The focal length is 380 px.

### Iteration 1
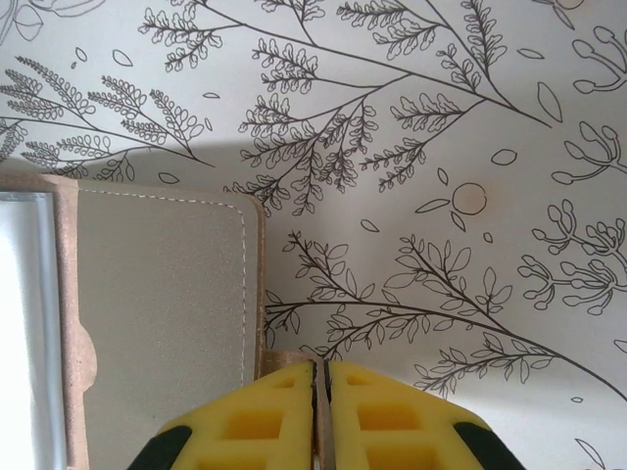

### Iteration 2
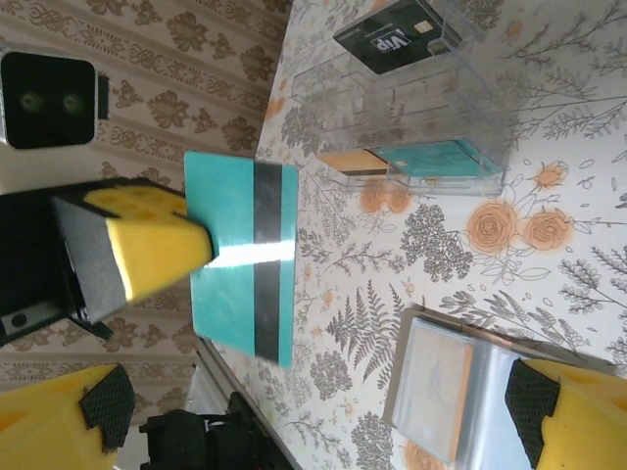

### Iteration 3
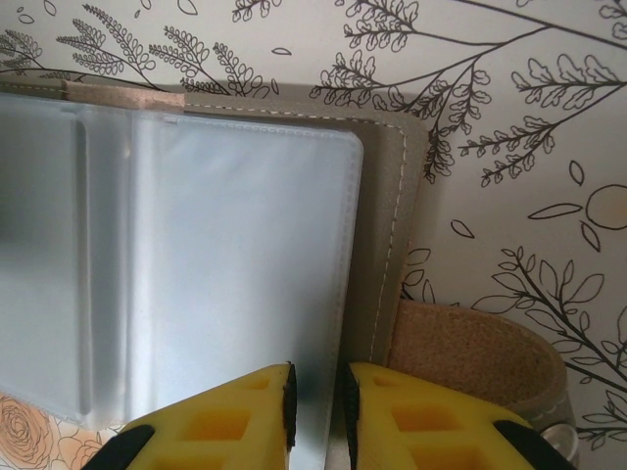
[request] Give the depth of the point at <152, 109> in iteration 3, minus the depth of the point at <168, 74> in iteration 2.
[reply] -57.0 centimetres
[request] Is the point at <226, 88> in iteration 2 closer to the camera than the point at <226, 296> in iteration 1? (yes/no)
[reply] No
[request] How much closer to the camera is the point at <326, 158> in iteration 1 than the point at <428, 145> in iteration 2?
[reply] 18.2 centimetres
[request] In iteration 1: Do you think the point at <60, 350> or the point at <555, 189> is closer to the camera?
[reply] The point at <555, 189>
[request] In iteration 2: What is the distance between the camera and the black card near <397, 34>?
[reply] 27.5 centimetres
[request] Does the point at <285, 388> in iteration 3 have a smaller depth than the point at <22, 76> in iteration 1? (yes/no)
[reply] Yes
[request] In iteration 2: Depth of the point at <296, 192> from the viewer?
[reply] 13.1 centimetres
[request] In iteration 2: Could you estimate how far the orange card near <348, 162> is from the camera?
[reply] 40.0 centimetres
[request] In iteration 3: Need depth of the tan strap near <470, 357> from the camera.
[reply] 8.4 centimetres
